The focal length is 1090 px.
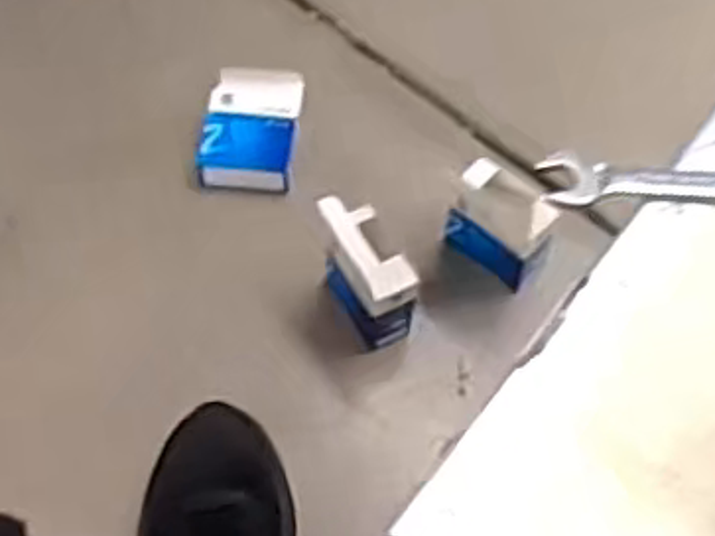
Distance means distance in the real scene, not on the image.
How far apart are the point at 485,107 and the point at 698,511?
73.2 cm

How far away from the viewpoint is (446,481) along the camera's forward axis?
377mm

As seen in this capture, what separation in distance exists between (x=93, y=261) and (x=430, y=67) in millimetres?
382

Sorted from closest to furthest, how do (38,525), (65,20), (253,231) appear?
(38,525) < (253,231) < (65,20)

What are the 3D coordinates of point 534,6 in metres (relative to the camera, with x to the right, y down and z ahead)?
(0.180, -0.266, 1.112)

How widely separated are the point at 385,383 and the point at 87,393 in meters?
0.250

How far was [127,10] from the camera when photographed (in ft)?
3.541

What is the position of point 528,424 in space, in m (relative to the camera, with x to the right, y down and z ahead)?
(0.059, 0.054, 0.385)

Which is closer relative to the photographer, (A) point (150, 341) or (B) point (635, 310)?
(B) point (635, 310)

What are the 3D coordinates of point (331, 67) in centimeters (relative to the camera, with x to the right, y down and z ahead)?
(-2.5, -19.7, 106.8)

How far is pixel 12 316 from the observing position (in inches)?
35.97

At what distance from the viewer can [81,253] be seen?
952 mm

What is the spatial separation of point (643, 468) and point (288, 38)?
0.779 meters

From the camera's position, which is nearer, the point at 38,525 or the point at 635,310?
the point at 635,310

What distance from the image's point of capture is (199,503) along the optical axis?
2.407 ft

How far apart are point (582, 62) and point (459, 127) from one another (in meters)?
0.145

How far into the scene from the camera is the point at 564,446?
0.381m

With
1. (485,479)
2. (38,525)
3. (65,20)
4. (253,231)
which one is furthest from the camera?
(65,20)

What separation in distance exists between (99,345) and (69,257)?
0.085 m

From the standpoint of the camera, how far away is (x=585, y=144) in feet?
3.497

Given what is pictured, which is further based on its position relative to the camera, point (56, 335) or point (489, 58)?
point (489, 58)

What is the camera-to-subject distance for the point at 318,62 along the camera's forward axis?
1.069m

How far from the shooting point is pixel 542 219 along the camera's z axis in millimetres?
867
